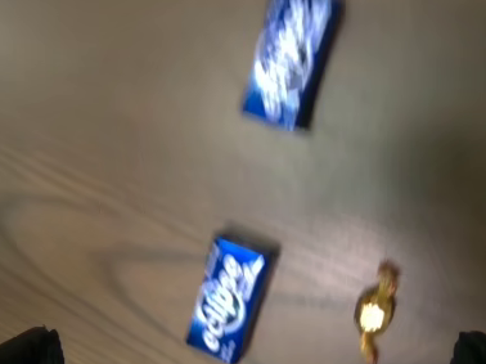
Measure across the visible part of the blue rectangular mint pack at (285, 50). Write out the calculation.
Actual span ≈ 3.9 cm
Endpoints: (258, 43), (324, 62)
Span in pixels = √((324 - 258)² + (62 - 43)²) = 69 px
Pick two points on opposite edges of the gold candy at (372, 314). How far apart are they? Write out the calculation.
Actual span ≈ 5.5 cm
Endpoints: (361, 349), (390, 262)
Span in pixels = √((390 - 361)² + (349 - 262)²) = 92 px
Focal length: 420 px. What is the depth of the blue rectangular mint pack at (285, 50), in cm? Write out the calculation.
Depth = focal length · actual span / span in pixels = 420 · 3.9 / 69 = 23.7 cm
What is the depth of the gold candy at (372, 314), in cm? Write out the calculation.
Depth = focal length · actual span / span in pixels = 420 · 5.5 / 92 = 25.1 cm
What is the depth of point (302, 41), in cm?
23.1
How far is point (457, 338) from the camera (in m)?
0.245
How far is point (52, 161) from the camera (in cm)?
32.3
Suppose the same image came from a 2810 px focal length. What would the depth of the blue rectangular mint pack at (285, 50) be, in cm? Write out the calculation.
Depth = focal length · actual span / span in pixels = 2810 · 3.9 / 69 = 158.8 cm
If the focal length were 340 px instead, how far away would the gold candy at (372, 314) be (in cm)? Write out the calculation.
Depth = focal length · actual span / span in pixels = 340 · 5.5 / 92 = 20.3 cm
